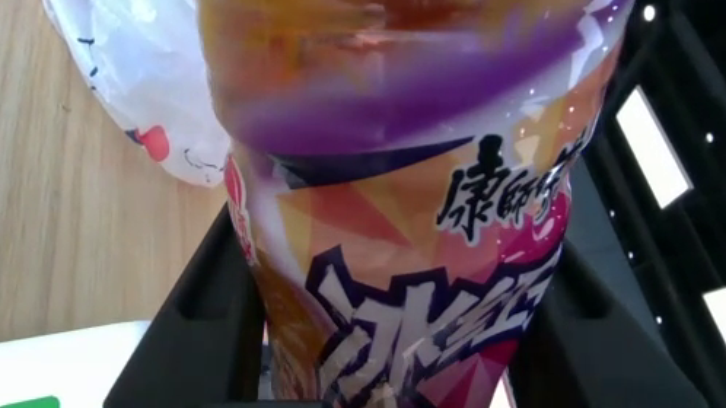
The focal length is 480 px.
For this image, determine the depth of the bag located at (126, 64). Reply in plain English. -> The bag located at (126, 64) sits 18.9 centimeters from the camera.
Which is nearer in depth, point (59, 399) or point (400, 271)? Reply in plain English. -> Comparing how far point (59, 399) and point (400, 271) are from the camera, the nearer is point (400, 271).
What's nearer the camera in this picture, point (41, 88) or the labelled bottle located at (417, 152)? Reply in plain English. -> Looking at point (41, 88) and the labelled bottle located at (417, 152), the camera sits closer to the labelled bottle located at (417, 152).
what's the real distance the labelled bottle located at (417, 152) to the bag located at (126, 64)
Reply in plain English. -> Straight-line distance, the labelled bottle located at (417, 152) to the bag located at (126, 64): 17.3 centimeters.
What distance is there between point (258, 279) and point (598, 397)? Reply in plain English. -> The real-world distance between point (258, 279) and point (598, 397) is approximately 5.5 centimeters.
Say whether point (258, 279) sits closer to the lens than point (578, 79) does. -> No.
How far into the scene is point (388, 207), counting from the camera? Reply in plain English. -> Point (388, 207) has a depth from the camera of 6.5 centimeters.
